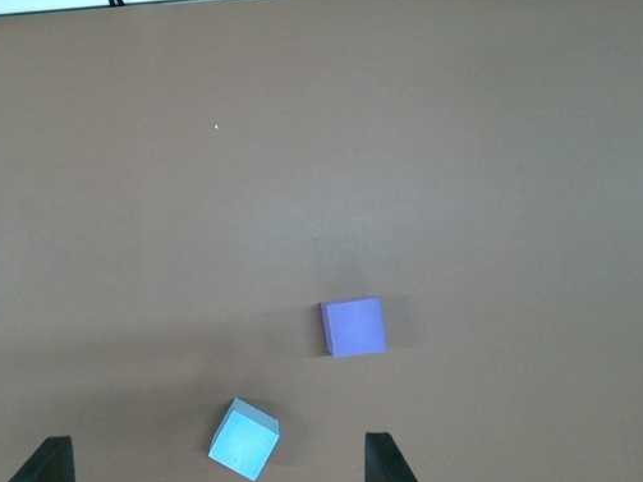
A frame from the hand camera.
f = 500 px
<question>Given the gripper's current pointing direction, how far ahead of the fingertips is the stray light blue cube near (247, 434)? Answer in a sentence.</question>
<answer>Along the tool axis, the stray light blue cube near (247, 434) sits beyond the tool tip by 14.5 inches.</answer>
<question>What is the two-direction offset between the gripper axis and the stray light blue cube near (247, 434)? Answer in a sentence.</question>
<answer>The in-plane displacement from the gripper axis to the stray light blue cube near (247, 434) amounts to 0.3 inches right and 6.9 inches down.</answer>
